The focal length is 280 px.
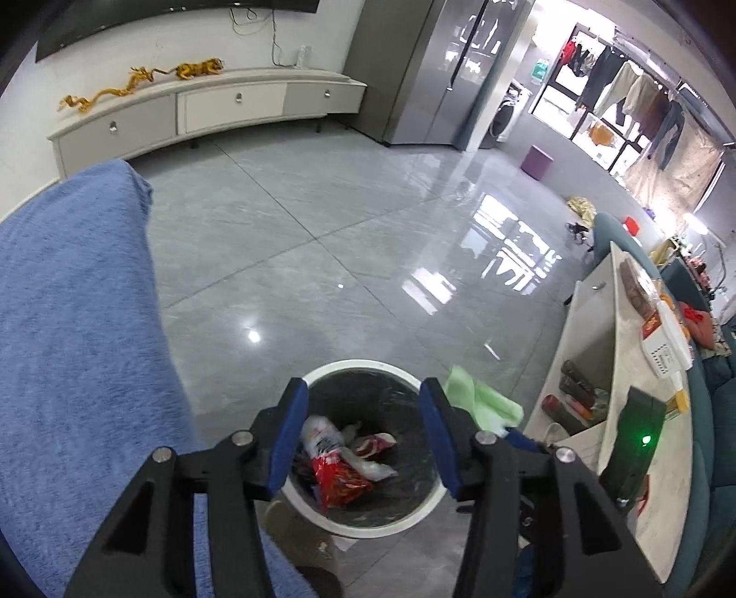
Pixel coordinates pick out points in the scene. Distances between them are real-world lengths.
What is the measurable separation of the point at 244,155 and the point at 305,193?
1.518 ft

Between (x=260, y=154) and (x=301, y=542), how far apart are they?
1.505m

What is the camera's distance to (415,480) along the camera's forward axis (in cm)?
36.0

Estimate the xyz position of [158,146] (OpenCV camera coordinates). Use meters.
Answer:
(-0.959, -0.766, 0.890)

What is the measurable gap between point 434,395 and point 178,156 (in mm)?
1569

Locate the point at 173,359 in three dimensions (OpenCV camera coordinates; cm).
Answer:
(-45.3, 11.7, 55.5)

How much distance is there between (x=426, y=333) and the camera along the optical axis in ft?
2.652

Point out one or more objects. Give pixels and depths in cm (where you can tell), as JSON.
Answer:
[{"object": "blue towel", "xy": [74, 322]}, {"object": "white-rimmed round trash bin", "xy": [343, 366], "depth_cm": 38.5}, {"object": "low white table", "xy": [630, 356]}, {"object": "TV cabinet", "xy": [207, 111], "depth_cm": 93.7}]

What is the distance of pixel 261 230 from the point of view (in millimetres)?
877

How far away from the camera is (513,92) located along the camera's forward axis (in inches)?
78.65

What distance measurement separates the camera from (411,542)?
45.8 cm

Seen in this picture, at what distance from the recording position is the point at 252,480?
62mm

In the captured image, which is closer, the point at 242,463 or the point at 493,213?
the point at 242,463

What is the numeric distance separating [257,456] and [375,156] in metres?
1.702

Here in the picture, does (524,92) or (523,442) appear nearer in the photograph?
(523,442)

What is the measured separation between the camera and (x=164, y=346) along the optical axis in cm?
15.9

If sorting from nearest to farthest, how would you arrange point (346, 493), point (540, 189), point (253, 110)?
1. point (346, 493)
2. point (253, 110)
3. point (540, 189)

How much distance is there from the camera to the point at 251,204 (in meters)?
0.946
